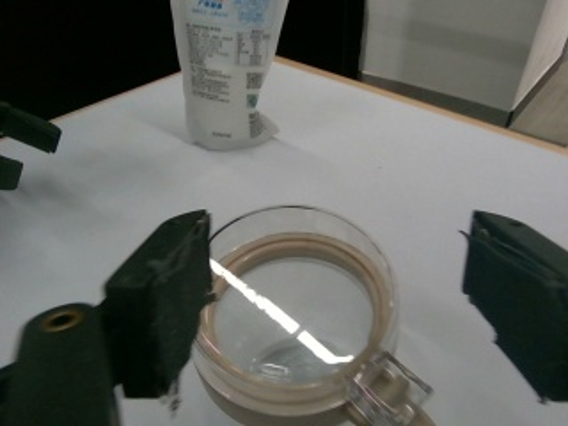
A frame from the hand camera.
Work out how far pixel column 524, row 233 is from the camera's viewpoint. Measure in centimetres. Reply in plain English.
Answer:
From the viewpoint of this photo, pixel column 524, row 233 is 8.0 centimetres away.
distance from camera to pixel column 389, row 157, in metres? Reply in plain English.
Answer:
In this image, the depth of pixel column 389, row 157 is roughly 0.376 metres.
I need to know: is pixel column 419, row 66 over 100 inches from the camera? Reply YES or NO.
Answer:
NO
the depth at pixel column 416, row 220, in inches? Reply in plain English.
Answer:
Pixel column 416, row 220 appears at a camera distance of 12.0 inches.
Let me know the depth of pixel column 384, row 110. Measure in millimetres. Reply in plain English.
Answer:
The distance between the lens and pixel column 384, row 110 is 445 millimetres.
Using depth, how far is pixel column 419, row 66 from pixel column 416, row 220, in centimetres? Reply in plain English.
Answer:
The distance from pixel column 419, row 66 to pixel column 416, row 220 is 157.6 centimetres.
